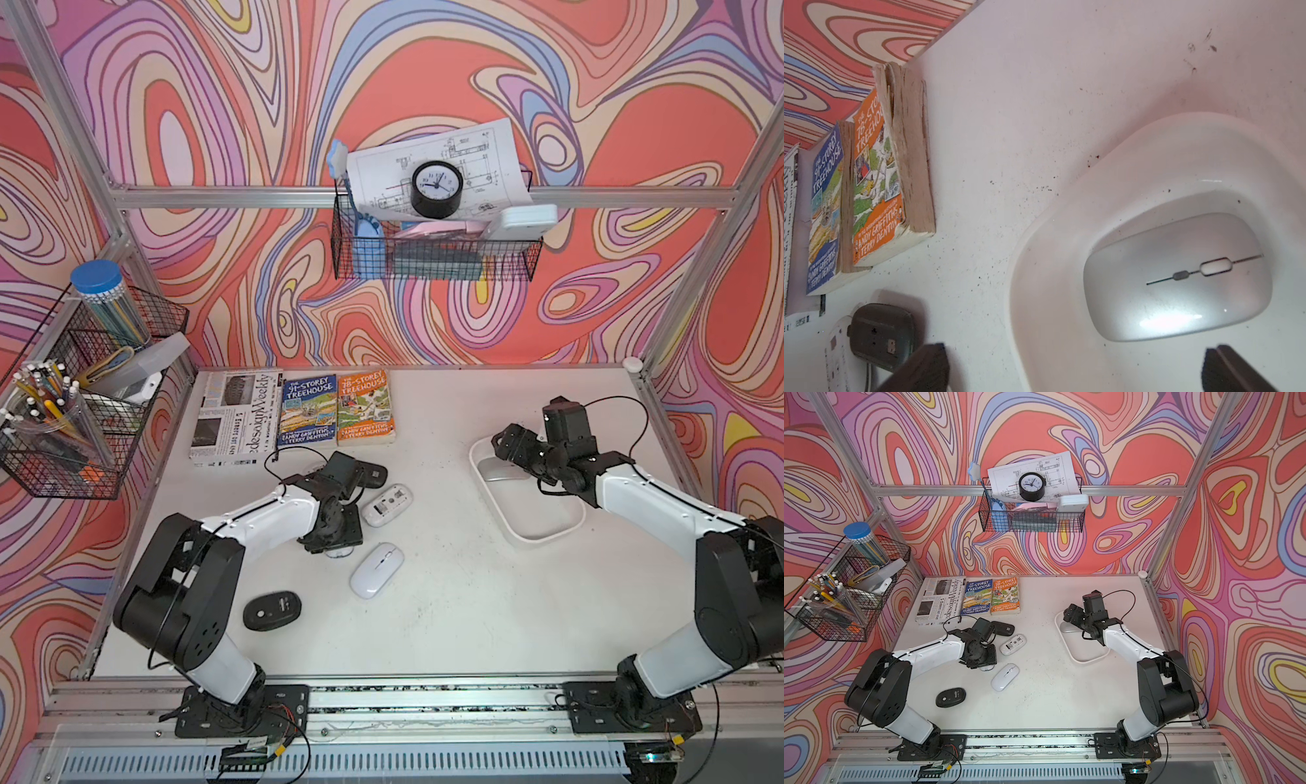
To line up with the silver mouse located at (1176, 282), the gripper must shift right.
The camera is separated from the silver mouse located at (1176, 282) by 174 mm.
